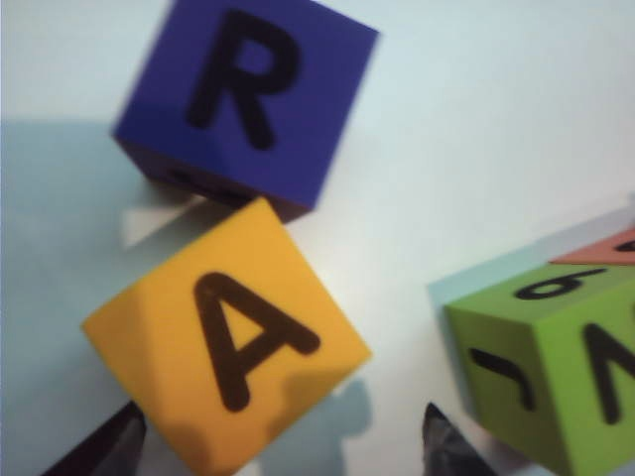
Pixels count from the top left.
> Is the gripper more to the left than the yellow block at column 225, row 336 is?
No.
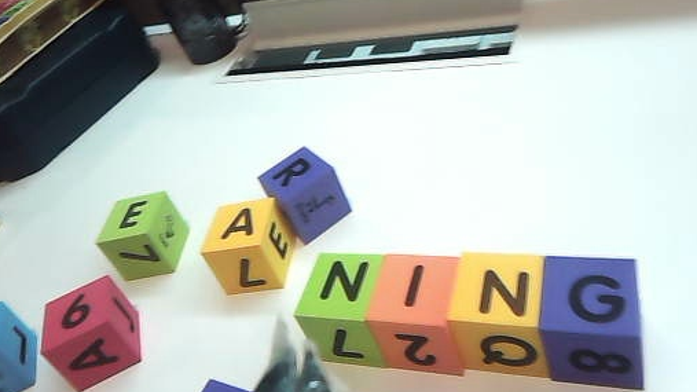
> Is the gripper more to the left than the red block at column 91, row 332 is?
No.
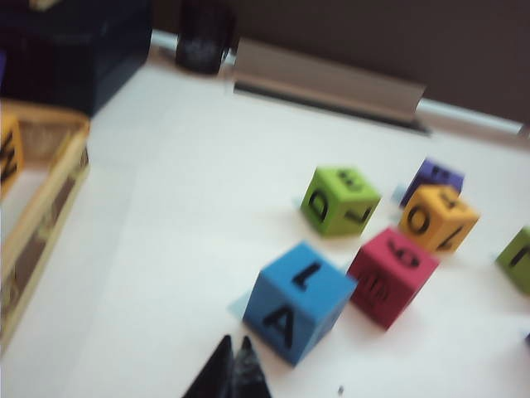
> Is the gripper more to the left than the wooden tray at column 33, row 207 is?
No.
